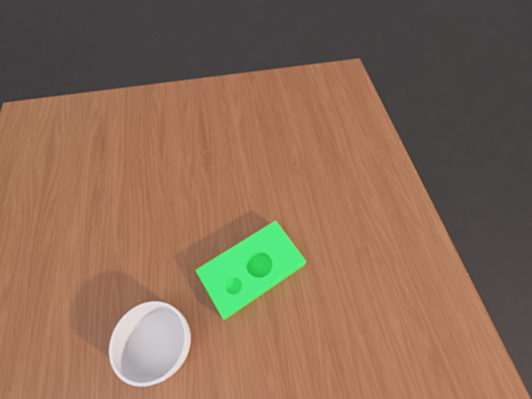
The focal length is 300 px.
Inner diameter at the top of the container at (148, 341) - 6 cm
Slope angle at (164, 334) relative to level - 0°
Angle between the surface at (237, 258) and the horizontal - 0°
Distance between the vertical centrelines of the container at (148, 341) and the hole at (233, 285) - 8 cm
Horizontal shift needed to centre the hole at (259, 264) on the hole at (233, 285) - 3 cm
